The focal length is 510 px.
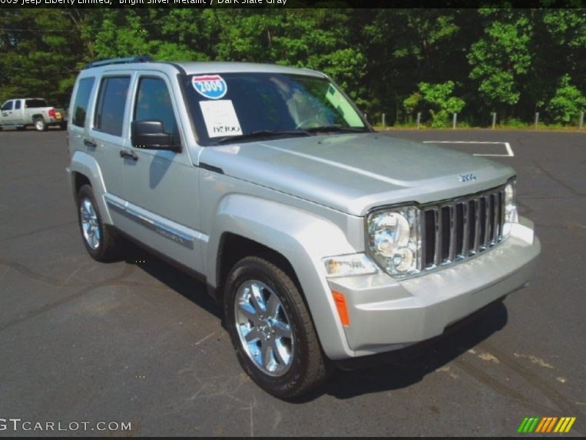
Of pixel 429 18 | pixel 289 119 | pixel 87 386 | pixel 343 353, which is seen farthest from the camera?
pixel 429 18

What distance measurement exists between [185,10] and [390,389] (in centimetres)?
3371

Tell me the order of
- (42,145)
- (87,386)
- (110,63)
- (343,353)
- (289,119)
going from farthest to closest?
(42,145)
(110,63)
(289,119)
(87,386)
(343,353)

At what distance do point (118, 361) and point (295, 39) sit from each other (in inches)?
1159

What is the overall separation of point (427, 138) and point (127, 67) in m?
17.2

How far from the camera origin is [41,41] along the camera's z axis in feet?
124

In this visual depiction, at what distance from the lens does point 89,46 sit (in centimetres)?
3690

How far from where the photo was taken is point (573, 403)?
2934 millimetres

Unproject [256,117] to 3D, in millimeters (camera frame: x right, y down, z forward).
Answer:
(-267, -759, 3806)

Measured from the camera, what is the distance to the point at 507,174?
332 cm

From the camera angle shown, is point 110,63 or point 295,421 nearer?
point 295,421

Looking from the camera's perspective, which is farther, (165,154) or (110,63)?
(110,63)

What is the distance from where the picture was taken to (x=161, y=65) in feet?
13.2

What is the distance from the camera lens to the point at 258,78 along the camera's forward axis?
409cm

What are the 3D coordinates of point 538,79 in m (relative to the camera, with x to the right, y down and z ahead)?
(13.11, -7.48, 27.54)

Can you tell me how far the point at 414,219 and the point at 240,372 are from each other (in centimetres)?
154

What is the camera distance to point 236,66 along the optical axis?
4171mm

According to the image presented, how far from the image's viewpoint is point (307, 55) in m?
30.7

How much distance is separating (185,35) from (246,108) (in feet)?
106

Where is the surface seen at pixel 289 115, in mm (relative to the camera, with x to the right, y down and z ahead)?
(-24, -811, 3982)

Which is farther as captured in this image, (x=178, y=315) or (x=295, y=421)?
(x=178, y=315)

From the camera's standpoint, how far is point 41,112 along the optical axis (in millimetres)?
27047

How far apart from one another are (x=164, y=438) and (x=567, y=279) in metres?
3.83
